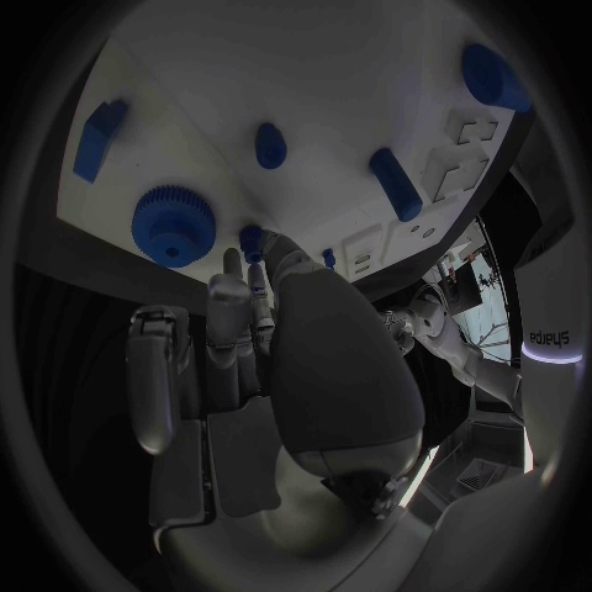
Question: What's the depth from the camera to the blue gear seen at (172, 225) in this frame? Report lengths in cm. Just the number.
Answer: 8.4

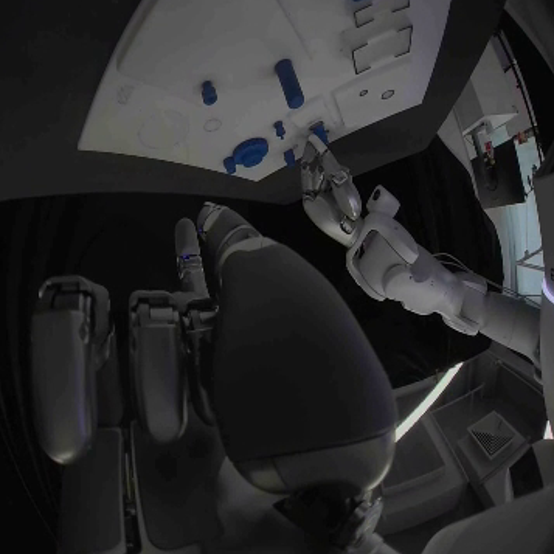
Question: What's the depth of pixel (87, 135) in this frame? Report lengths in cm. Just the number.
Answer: 13.7

